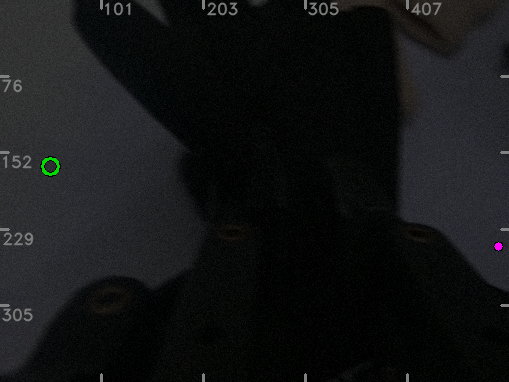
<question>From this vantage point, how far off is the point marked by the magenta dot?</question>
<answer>193 millimeters</answer>
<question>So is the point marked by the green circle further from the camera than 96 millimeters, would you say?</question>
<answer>yes</answer>
